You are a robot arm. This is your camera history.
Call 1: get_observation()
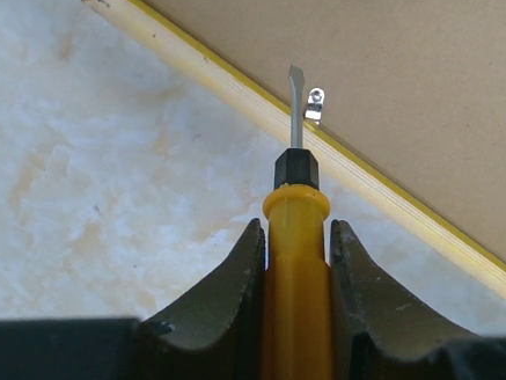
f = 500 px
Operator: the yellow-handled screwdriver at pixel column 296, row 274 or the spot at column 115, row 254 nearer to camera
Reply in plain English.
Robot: The yellow-handled screwdriver at pixel column 296, row 274, I think.
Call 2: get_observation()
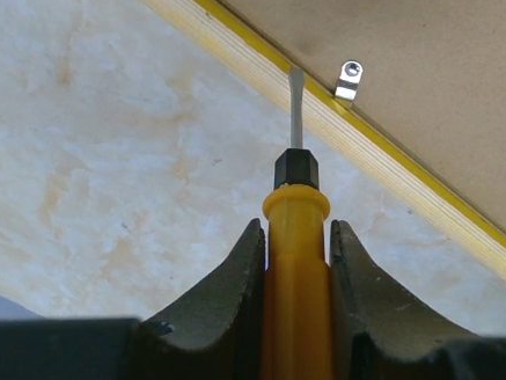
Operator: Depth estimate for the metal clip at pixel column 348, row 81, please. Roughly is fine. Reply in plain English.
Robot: Roughly 19 cm from the viewpoint.
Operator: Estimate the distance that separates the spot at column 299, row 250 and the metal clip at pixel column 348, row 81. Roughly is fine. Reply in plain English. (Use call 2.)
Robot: roughly 10 cm
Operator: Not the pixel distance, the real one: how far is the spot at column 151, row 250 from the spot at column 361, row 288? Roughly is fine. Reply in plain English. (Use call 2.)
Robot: I get 24 cm.
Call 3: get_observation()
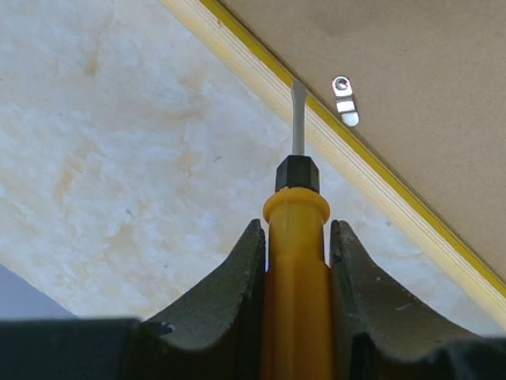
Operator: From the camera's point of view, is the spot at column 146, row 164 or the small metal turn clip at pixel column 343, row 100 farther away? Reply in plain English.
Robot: The spot at column 146, row 164, it's more distant.
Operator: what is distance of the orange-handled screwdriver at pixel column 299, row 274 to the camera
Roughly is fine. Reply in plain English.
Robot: Its depth is about 12 cm.
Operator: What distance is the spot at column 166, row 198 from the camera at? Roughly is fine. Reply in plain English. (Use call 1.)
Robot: It's roughly 31 cm from the lens.
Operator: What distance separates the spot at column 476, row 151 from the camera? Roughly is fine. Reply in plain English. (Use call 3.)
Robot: 21 cm from the camera.
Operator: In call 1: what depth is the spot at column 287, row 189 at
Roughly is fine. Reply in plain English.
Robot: The camera is 14 cm from the spot at column 287, row 189.
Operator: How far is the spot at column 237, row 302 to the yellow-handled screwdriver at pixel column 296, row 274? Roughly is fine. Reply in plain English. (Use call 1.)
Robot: 3 cm or so.
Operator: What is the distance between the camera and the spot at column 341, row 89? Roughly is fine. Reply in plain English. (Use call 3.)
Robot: It's roughly 22 cm from the lens.
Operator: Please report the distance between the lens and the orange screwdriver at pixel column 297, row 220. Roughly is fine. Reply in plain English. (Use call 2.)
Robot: Somewhere near 13 cm.
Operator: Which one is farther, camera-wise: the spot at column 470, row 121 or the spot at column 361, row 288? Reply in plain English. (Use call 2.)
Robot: The spot at column 470, row 121 is the more distant one.
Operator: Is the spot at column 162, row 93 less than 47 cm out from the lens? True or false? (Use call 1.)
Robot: true
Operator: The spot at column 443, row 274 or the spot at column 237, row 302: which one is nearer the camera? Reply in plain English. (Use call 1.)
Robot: Pretty sure it's the spot at column 237, row 302.
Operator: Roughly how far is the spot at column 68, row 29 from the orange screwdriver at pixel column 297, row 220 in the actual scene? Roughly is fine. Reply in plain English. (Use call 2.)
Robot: 16 cm
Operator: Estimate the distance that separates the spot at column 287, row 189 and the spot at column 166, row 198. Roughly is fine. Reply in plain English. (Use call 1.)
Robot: approx 19 cm
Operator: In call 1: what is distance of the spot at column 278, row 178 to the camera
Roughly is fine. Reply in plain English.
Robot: The spot at column 278, row 178 sits about 15 cm away.
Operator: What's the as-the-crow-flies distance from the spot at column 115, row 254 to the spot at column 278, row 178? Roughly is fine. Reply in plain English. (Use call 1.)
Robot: roughly 23 cm
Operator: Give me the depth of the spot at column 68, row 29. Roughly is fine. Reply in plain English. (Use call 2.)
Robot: It's roughly 23 cm from the lens.
